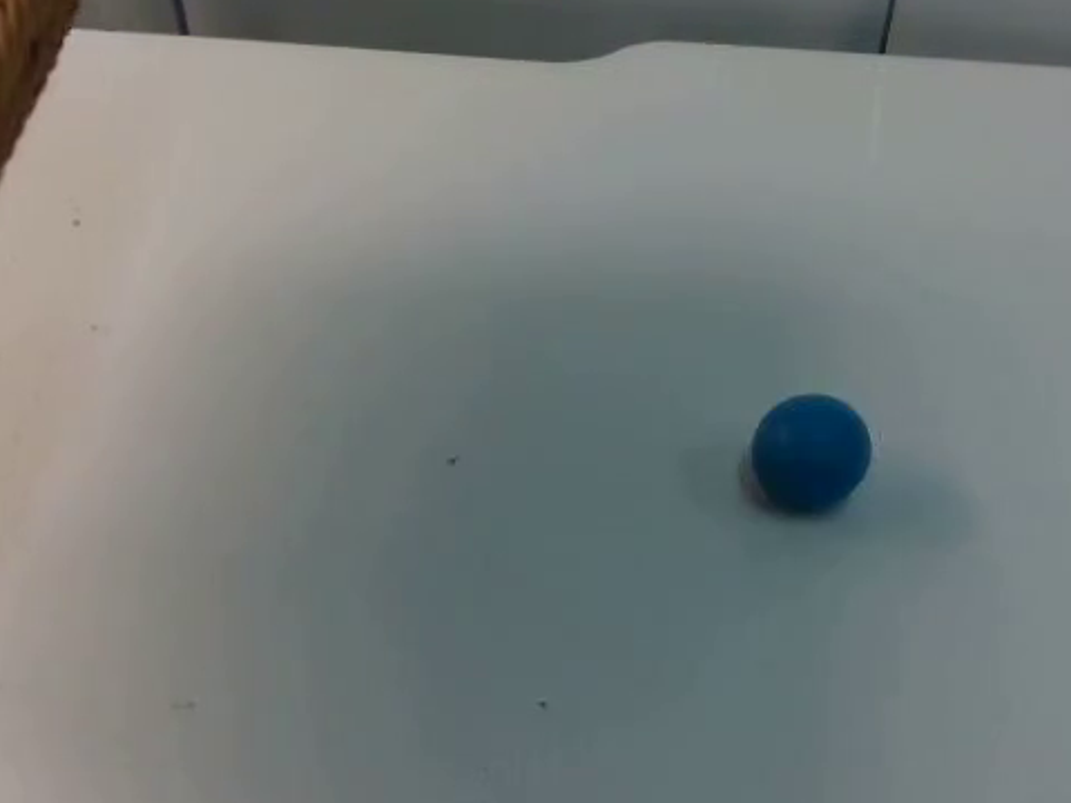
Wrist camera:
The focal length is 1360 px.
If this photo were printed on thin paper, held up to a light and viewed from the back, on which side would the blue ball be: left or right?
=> left
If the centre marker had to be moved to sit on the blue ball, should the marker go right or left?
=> right
